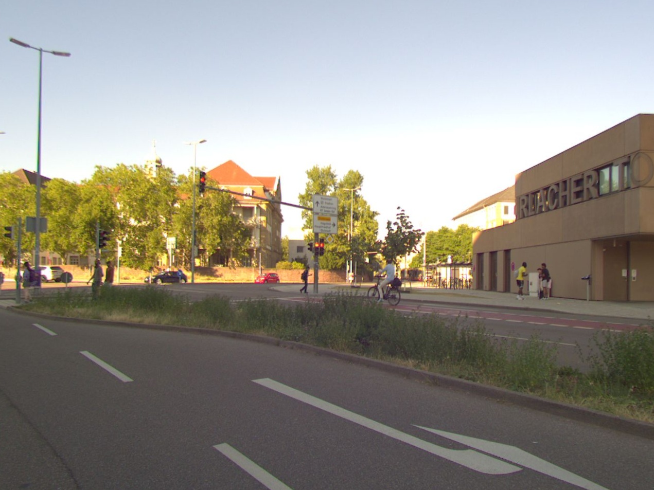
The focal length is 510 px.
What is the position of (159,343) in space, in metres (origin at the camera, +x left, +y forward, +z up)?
(3.32, 10.33, -1.92)

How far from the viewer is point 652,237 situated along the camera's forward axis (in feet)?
66.8

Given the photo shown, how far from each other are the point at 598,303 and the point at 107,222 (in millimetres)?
66031

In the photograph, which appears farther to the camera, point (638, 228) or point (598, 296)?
point (598, 296)

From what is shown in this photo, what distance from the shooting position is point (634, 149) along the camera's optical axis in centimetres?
2031

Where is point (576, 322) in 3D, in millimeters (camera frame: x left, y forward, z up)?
(-7573, 15254, -2301)

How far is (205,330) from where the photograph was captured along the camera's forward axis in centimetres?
1165

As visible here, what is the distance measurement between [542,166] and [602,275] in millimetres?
8103

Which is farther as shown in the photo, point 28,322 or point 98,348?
point 28,322

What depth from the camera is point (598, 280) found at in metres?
23.3

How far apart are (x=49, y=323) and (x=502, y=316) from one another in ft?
46.0

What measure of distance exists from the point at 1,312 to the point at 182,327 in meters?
10.7

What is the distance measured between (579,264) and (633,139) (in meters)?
6.56

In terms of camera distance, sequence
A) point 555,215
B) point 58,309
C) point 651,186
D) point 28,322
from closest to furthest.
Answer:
point 28,322, point 58,309, point 651,186, point 555,215

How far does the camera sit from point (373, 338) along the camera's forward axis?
29.4 feet

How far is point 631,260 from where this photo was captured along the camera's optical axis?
2337 cm

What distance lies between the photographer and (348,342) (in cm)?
839

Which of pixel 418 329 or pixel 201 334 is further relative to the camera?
pixel 201 334

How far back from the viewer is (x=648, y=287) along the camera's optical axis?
23.3 meters

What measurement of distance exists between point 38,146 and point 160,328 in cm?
1854

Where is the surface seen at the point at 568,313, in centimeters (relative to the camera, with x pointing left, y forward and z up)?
(-916, 1905, -253)

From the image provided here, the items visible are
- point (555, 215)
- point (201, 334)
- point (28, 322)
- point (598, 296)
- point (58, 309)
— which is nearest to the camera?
point (201, 334)

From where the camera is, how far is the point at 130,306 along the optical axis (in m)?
17.7
